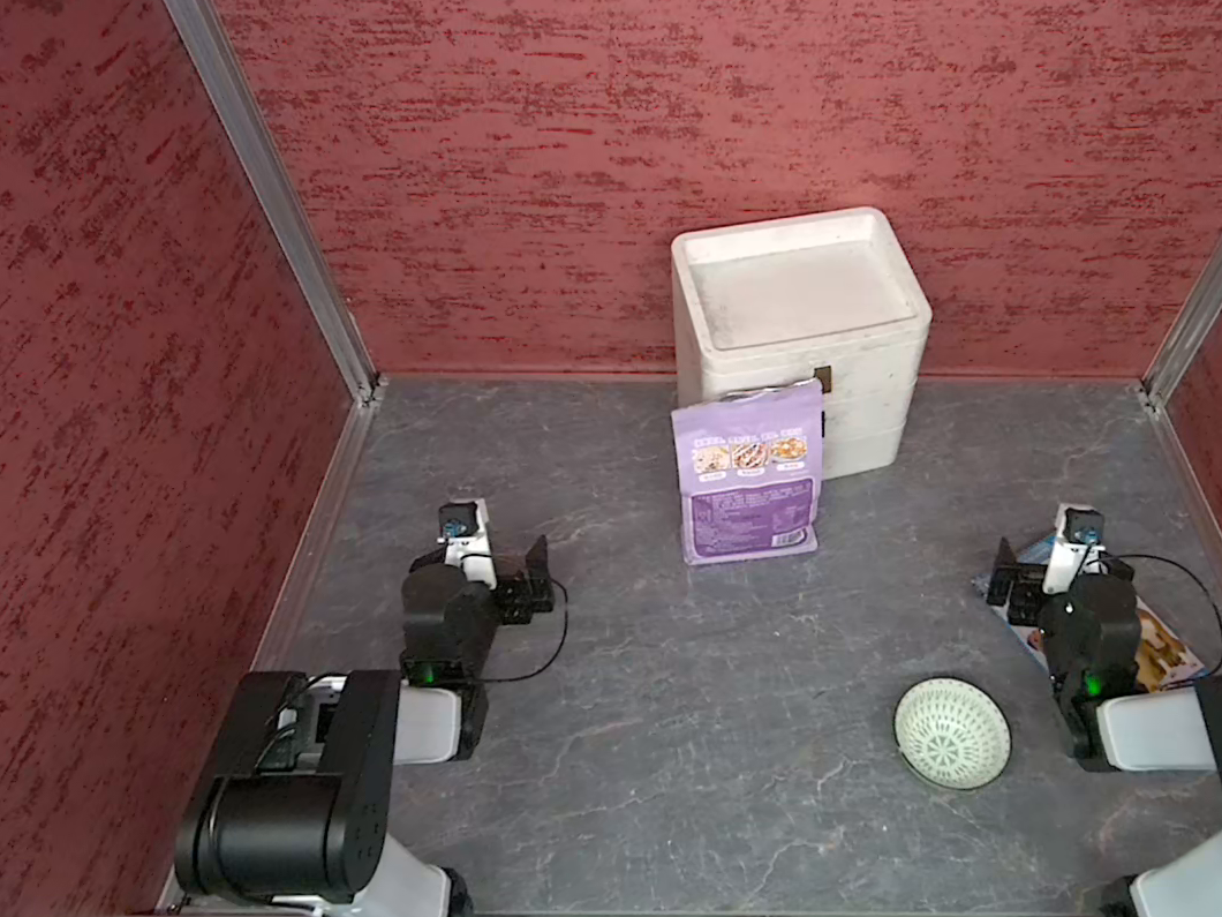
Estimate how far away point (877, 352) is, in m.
0.945
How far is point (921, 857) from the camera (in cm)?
81.9
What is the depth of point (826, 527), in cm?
107.1
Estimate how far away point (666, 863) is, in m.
0.817
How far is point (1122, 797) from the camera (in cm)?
85.7
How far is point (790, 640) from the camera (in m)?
0.970
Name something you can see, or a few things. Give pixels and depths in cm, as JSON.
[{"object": "white three-drawer foam cabinet", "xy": [839, 301], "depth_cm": 98.8}]
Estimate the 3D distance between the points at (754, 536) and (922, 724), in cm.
27.9
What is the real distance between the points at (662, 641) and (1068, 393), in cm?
70.4
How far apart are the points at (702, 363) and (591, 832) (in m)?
0.498
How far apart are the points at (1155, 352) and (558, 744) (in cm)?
99.4
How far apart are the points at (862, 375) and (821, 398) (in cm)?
7.5
